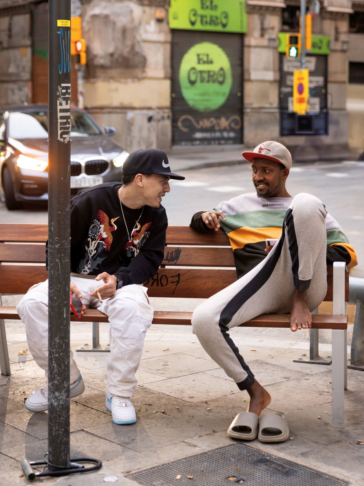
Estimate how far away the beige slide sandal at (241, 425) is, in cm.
368.4
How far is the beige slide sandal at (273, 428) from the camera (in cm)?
365.0
